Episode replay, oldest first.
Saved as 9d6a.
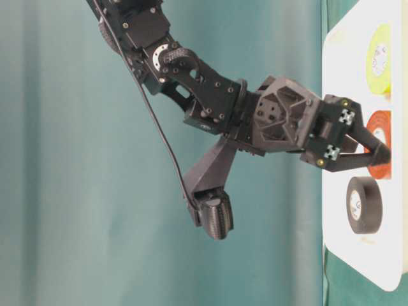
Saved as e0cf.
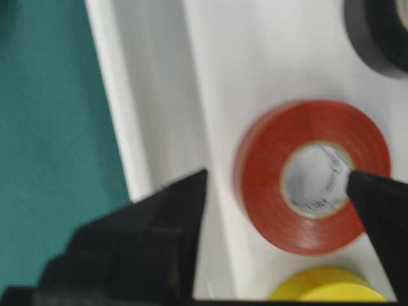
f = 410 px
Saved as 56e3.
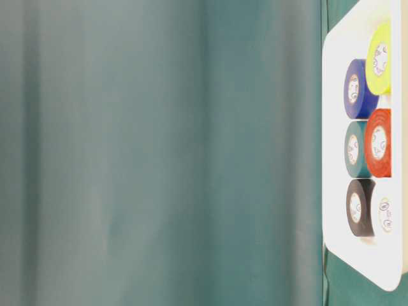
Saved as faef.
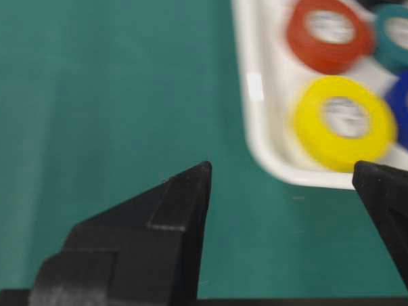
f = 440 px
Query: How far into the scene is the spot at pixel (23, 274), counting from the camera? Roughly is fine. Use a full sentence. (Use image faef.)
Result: The distance from the camera to the spot at pixel (23, 274) comes out to 26 cm.
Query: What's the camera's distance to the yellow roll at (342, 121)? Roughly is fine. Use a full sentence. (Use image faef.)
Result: The yellow roll at (342, 121) sits 35 cm from the camera.
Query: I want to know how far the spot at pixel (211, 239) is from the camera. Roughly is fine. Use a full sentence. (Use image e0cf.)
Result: The camera sees the spot at pixel (211, 239) at a depth of 21 cm.
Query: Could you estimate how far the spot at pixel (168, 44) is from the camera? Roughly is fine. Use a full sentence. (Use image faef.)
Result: The spot at pixel (168, 44) is at a depth of 36 cm.
